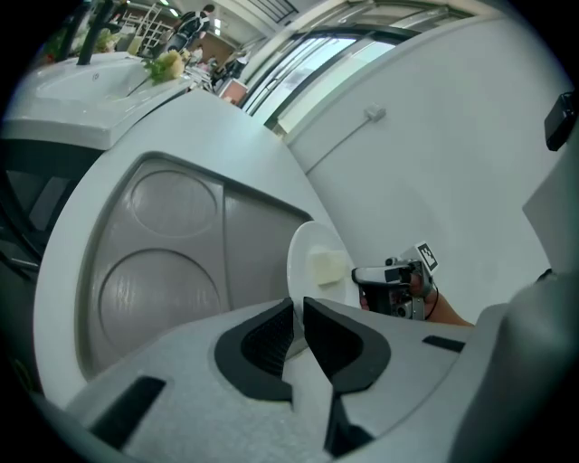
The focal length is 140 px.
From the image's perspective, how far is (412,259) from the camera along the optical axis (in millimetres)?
209

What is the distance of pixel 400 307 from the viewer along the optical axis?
0.606ft

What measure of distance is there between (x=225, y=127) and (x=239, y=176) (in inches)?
10.57

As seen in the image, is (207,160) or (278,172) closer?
(207,160)

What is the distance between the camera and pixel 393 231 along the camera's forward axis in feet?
1.606

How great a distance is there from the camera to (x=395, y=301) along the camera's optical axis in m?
0.196

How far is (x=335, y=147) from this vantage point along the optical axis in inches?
26.06

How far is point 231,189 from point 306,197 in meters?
0.330

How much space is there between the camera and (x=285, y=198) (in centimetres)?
37.8

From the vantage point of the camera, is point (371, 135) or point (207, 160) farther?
point (371, 135)

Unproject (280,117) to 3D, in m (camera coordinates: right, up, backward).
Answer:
(-0.152, 1.342, -1.337)

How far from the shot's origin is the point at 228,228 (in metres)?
0.181

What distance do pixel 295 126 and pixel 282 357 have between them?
109.9cm

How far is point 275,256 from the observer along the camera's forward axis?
0.729 feet

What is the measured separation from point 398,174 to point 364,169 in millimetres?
159

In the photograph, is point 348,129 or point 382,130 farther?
point 348,129

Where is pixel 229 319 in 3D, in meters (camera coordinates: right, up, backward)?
(-0.037, -0.052, -0.068)

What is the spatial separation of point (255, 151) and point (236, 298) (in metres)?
0.448

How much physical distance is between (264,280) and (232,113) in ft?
2.452

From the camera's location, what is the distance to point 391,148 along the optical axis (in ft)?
1.616

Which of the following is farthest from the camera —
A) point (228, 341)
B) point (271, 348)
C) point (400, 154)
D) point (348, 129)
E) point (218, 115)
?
point (348, 129)

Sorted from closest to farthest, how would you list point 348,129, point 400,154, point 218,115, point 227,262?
point 227,262 → point 218,115 → point 400,154 → point 348,129

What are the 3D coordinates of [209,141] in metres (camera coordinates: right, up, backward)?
(-0.199, 0.213, -0.263)
